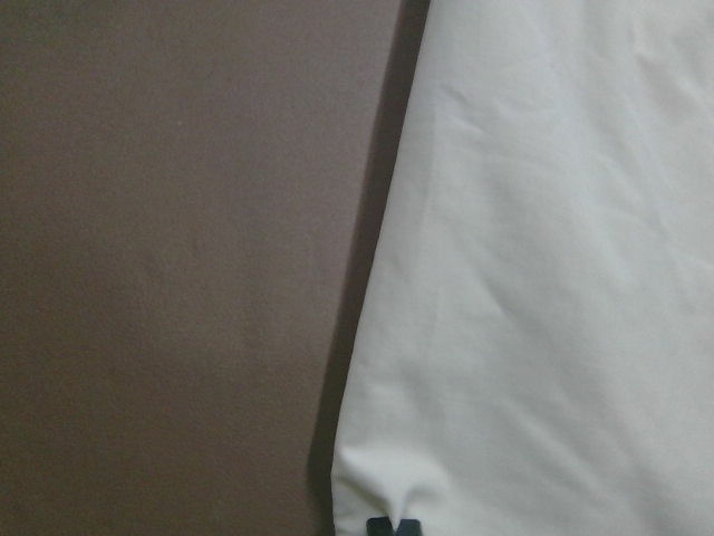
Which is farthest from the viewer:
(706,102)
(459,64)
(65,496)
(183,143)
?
(706,102)

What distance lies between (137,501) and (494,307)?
4.59 inches

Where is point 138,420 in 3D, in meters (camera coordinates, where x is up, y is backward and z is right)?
(-0.040, -0.138, -0.058)

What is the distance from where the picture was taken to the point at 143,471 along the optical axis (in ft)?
0.450

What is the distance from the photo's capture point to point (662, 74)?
22.2 centimetres

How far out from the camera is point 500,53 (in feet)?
0.581

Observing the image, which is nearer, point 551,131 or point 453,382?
point 453,382

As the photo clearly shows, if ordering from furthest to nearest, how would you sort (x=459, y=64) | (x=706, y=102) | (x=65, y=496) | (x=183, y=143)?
(x=706, y=102)
(x=459, y=64)
(x=183, y=143)
(x=65, y=496)

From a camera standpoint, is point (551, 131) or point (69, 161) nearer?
point (69, 161)

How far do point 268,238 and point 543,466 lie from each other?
4.41 inches

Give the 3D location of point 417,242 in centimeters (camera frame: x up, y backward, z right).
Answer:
(0.9, -16.4, 1.9)

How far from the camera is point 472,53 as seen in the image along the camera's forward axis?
0.570 ft

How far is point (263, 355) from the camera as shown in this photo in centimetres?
15.3

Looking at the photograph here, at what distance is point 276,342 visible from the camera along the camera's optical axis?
0.507ft

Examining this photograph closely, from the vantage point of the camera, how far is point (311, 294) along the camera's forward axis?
6.32 inches

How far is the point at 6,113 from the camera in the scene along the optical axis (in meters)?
0.134

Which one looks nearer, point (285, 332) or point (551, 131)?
point (285, 332)

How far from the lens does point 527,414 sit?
164 millimetres

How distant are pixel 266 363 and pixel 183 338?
0.080 ft

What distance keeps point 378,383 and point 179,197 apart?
0.080m

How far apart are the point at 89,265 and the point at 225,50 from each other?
0.248ft

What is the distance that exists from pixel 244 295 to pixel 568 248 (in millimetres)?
108

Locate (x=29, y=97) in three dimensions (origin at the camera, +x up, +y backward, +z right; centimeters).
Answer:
(4.6, -13.7, -8.7)
